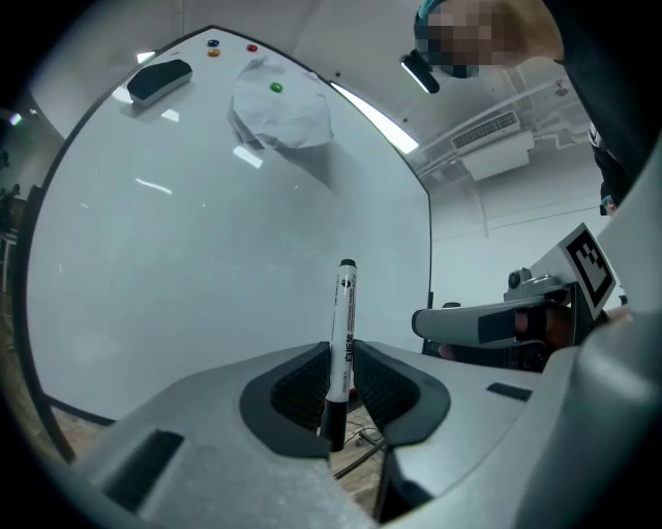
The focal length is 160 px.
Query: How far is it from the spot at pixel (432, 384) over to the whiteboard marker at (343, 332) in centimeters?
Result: 7.1 cm
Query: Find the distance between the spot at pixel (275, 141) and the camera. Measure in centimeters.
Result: 23.3 cm
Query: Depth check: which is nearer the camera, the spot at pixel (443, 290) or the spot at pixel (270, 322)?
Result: the spot at pixel (270, 322)
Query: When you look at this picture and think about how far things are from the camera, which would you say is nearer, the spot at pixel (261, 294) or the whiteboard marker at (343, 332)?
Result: the whiteboard marker at (343, 332)
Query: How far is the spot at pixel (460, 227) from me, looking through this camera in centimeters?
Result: 201.1 cm
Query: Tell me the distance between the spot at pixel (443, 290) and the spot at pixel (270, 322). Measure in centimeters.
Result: 256.2 cm
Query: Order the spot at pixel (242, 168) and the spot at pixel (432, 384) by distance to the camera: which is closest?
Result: the spot at pixel (432, 384)
